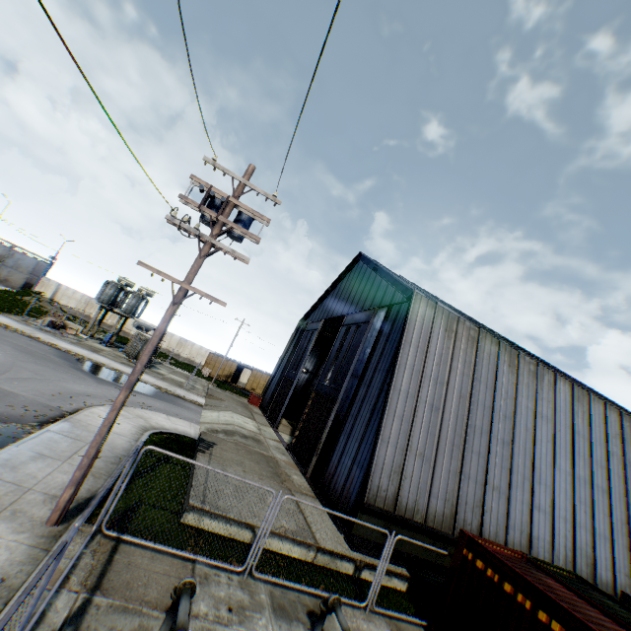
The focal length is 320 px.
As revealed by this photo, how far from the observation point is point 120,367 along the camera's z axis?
2652 centimetres

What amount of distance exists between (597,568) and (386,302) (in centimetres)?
1640

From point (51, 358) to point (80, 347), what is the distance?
7.01m

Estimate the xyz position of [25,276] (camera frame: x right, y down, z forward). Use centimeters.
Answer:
(-4438, -595, 4822)

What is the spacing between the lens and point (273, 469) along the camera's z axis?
16016 millimetres

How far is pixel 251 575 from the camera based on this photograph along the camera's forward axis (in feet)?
27.1

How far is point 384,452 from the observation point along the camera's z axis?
1266 centimetres

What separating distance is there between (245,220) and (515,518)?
16.9 m

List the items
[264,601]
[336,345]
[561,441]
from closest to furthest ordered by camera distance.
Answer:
[264,601] → [561,441] → [336,345]

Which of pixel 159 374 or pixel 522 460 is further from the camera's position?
pixel 159 374

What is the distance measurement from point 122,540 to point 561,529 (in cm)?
1859

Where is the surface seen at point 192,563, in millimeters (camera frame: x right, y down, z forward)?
(-3005, 6070, 7723)

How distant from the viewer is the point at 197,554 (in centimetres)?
811

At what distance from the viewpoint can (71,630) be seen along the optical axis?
5.05 metres

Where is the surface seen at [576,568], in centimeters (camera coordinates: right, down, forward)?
(1215, 1179, 1470)

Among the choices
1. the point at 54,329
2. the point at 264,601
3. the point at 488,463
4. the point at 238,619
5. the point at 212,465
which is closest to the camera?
the point at 238,619

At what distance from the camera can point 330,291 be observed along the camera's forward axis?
3172cm

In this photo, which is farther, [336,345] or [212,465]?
[336,345]

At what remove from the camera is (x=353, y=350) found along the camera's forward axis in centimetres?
1955

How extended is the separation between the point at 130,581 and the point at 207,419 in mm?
16690

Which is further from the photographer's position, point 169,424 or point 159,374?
point 159,374

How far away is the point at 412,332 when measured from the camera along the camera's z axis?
15.0m

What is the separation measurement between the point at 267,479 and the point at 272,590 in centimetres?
627
